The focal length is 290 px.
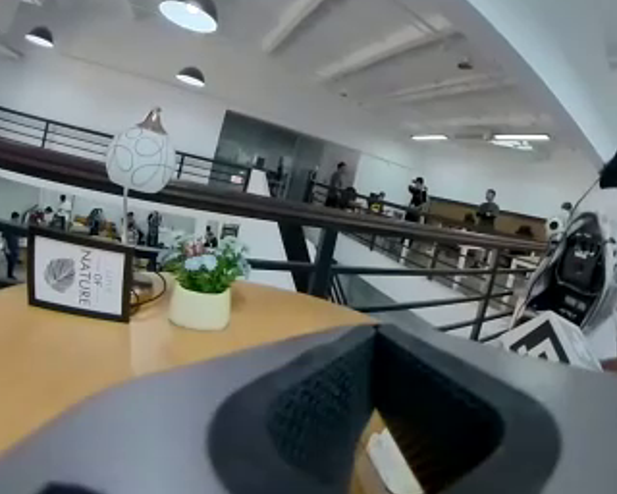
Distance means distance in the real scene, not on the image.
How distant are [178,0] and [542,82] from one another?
8.257 feet

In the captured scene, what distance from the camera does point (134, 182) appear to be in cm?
49.1

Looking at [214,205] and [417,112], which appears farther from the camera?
[417,112]

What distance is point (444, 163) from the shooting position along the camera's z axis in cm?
517.0

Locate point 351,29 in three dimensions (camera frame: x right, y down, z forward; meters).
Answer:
(0.493, -2.991, 3.289)

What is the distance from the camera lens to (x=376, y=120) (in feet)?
17.37

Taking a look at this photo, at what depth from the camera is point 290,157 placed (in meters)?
5.70

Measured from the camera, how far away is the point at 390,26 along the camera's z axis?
292.2 centimetres

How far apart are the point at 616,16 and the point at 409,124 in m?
4.20

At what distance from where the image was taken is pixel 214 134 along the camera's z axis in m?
5.06

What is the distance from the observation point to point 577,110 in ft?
4.87

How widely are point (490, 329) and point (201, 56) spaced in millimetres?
5603

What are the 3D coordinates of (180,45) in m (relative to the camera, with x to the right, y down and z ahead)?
(-2.338, -3.240, 4.117)

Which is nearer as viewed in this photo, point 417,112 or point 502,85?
point 502,85

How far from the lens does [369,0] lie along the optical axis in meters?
2.56

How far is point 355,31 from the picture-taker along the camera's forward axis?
330.8cm

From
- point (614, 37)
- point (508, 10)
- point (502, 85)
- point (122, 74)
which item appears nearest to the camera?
point (508, 10)

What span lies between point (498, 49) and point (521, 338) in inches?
64.14

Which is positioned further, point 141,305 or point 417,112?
point 417,112

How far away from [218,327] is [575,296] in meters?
1.12

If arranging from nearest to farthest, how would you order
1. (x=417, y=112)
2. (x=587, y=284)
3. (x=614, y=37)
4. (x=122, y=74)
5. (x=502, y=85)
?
(x=587, y=284)
(x=614, y=37)
(x=502, y=85)
(x=122, y=74)
(x=417, y=112)

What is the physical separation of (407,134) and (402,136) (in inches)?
5.59

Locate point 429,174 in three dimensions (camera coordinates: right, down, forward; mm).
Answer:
(2429, -1431, 5405)
